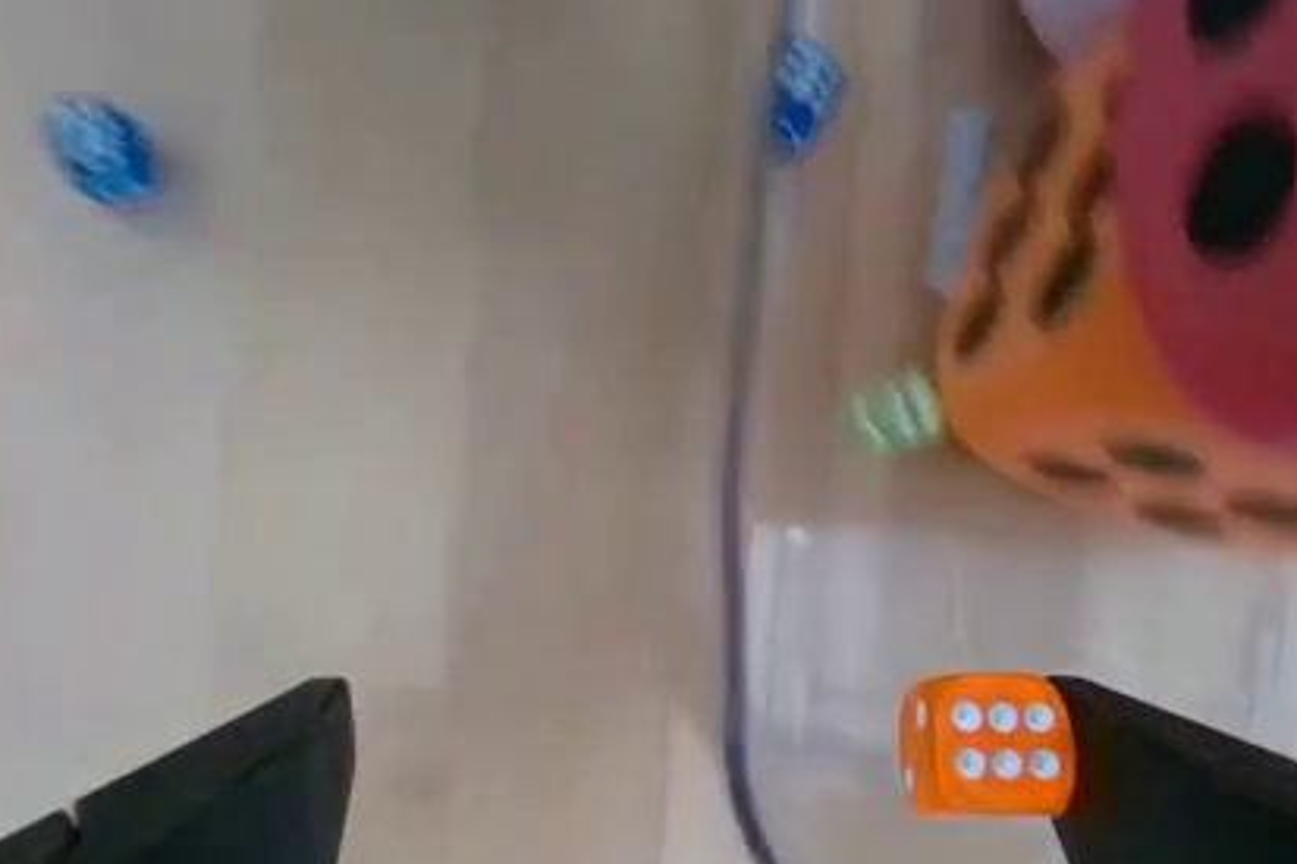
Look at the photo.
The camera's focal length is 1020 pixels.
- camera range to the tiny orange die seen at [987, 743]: 9.8 cm
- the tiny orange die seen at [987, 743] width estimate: 1.7 cm
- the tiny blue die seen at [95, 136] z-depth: 19.5 cm
